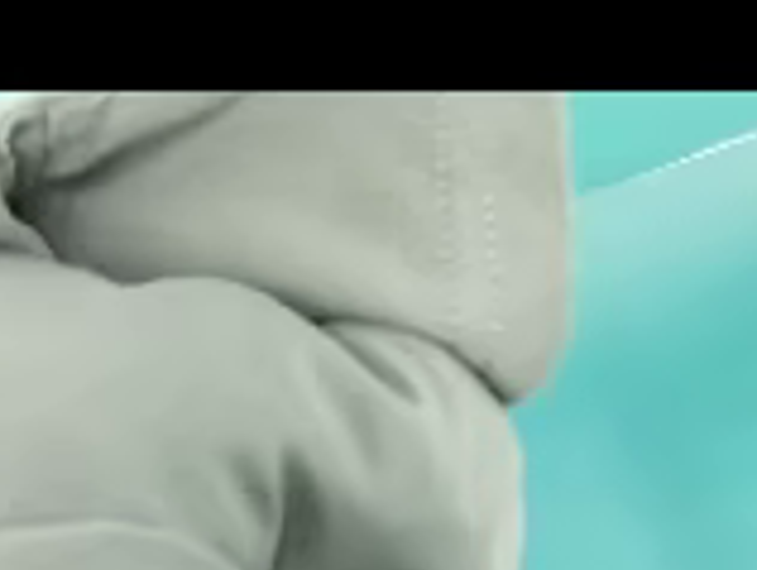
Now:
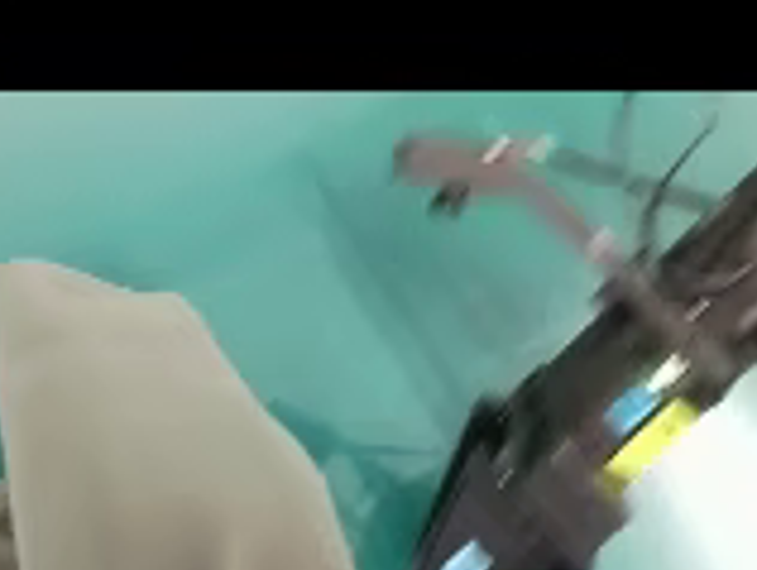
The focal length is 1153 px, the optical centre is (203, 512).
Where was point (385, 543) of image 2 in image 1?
out of view
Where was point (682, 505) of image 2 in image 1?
out of view
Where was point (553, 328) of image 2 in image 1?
out of view
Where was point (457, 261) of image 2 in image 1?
out of view
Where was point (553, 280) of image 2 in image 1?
out of view
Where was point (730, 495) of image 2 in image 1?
out of view
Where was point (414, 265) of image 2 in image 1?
out of view
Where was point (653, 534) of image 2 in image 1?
out of view
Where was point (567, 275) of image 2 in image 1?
out of view
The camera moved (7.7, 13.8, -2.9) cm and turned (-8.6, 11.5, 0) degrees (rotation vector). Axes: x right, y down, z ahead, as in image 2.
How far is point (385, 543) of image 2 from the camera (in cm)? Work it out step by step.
Match in image 1: out of view, so can't triangulate
Depth by eye: about 58.2 cm
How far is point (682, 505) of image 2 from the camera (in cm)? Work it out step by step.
Match in image 1: out of view, so can't triangulate
Depth by eye: about 61.6 cm
